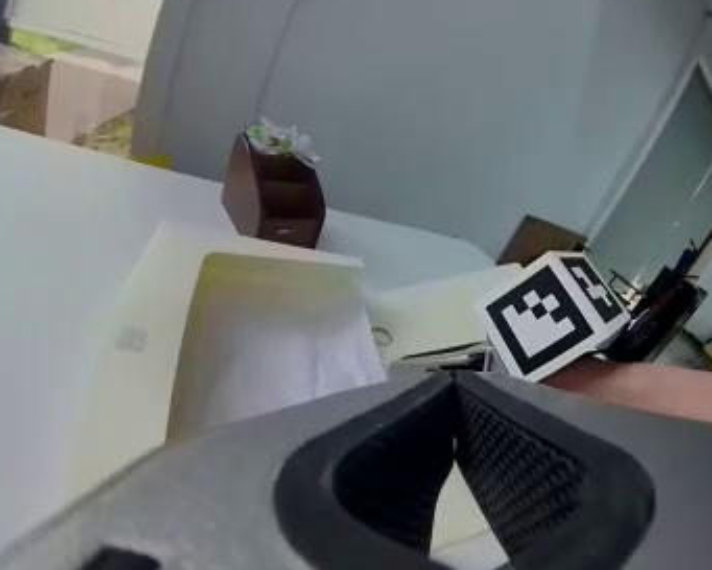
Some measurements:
Input: From where this photo was taken, how far away is the paper located at <285, 355>?
Output: ~13.5 inches
Input: the camera and point <289, 186> less than 8 inches apart?
Output: No
Input: What's the range from the camera to point <660, 232>?
Output: ~78.8 inches
Input: How long would a straight line from point <289, 186> to the paper located at <285, 355> be?
Output: ~9.3 inches
Input: Point <443, 63> or point <165, 287>, which one's closer?
Output: Point <165, 287>
Input: Guess how far point <677, 224> is from the lens.
Output: ~79.0 inches
Input: Does point <700, 226> appear deeper in the image than point <441, 159>?
Output: Yes
